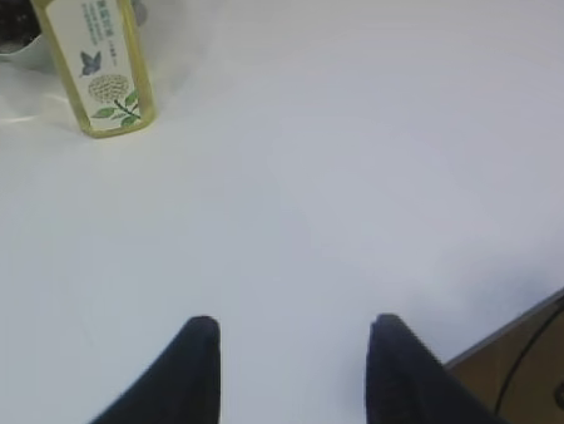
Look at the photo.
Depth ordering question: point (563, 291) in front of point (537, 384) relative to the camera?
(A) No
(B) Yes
B

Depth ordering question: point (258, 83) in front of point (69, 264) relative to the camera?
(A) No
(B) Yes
A

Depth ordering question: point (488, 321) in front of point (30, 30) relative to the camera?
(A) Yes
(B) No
A

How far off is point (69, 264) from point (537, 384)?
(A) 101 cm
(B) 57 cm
A

